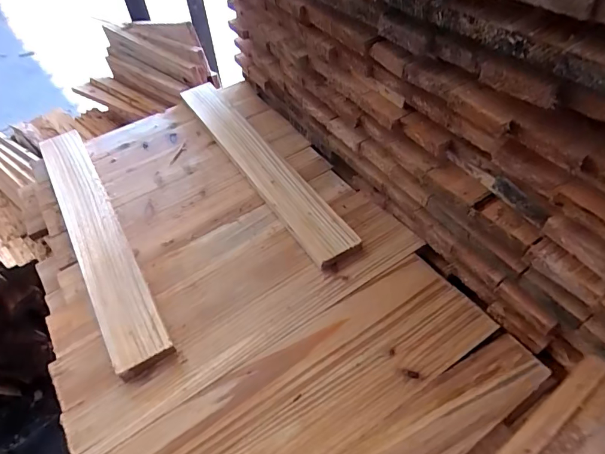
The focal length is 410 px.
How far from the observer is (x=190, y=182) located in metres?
0.71

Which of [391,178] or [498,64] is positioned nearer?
[498,64]

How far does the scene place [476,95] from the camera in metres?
0.43

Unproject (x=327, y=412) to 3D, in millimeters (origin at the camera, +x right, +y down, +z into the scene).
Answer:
(27, 209, 468)

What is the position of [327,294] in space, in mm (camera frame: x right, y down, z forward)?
(34, 92, 562)

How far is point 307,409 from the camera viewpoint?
47.1 centimetres

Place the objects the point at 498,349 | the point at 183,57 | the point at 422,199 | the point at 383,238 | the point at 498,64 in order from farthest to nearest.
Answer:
the point at 183,57
the point at 383,238
the point at 422,199
the point at 498,349
the point at 498,64

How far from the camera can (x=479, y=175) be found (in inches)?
19.73

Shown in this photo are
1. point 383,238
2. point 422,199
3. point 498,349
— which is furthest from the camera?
point 383,238

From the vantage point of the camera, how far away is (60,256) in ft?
2.09

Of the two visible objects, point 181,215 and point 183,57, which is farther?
point 183,57

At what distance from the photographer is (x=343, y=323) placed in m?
0.54

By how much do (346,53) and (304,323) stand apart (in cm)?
37.4

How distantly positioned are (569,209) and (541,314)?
5.54 inches

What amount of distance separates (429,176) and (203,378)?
37.4 cm

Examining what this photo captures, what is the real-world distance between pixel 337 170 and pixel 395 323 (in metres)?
0.29

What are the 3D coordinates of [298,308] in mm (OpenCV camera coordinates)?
(-6, 109, 553)

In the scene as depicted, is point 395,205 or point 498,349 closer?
point 498,349

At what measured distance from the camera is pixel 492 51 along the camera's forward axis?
0.38m

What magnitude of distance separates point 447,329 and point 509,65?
0.31 metres

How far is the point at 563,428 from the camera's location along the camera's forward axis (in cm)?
33.4

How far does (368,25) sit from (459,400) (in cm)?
45.4

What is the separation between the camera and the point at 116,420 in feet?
1.56
